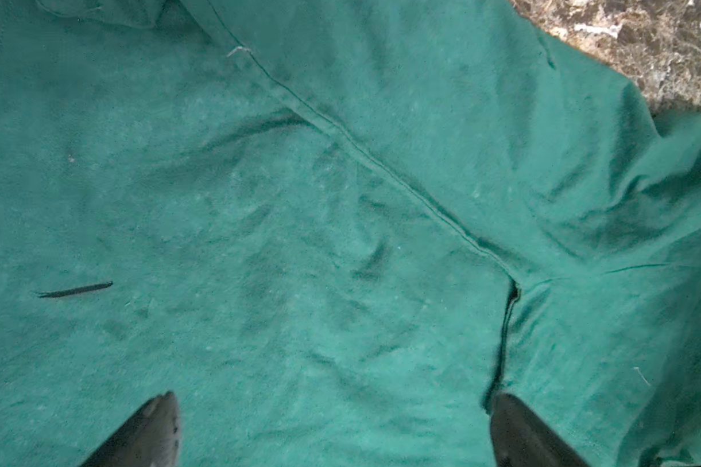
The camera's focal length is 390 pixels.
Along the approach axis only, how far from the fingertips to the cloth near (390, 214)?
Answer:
14.6 centimetres
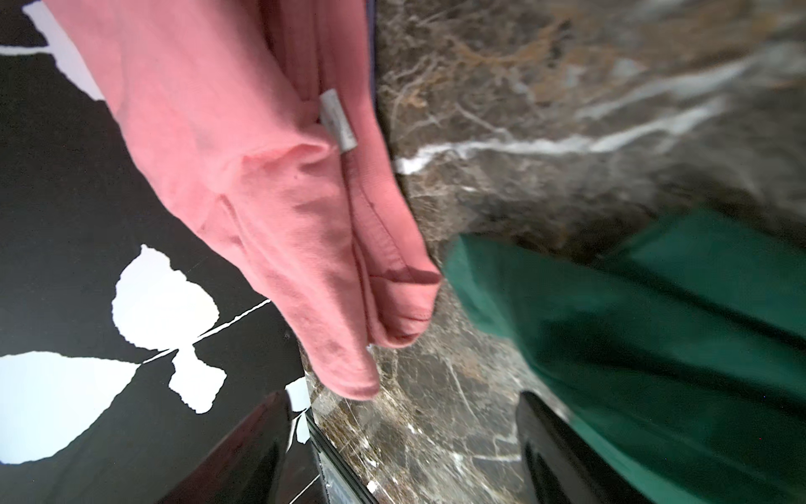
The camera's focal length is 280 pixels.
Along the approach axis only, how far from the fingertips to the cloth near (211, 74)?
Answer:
5.3 centimetres
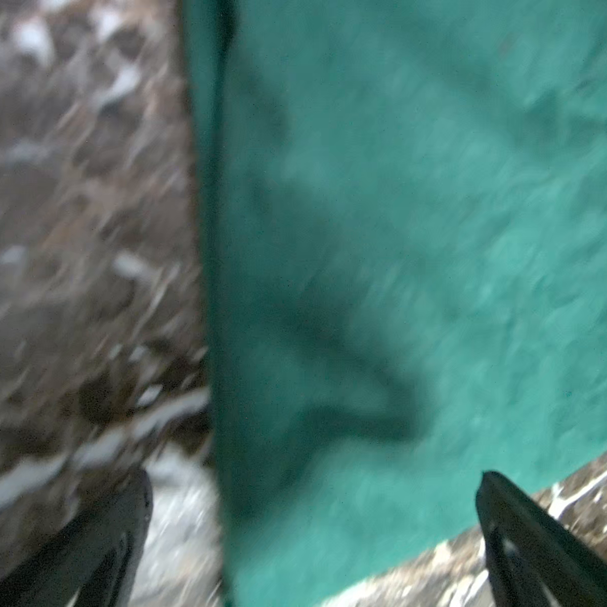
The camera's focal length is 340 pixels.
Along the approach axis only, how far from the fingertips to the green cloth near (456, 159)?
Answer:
4.3 centimetres
